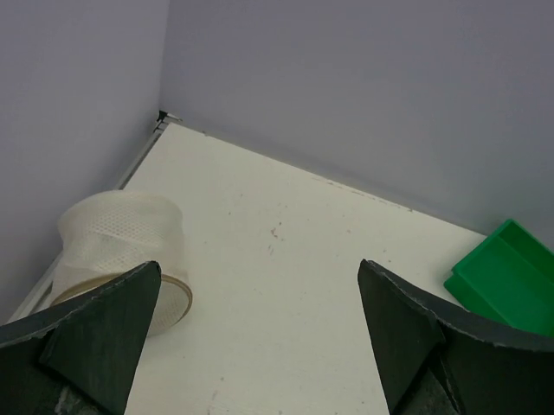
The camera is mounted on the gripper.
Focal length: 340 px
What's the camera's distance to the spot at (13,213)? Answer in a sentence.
Its depth is about 15.8 inches.

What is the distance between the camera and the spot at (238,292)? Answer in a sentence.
The spot at (238,292) sits about 22.3 inches away.

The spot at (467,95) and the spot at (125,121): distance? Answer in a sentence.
My estimate is 27.8 inches.

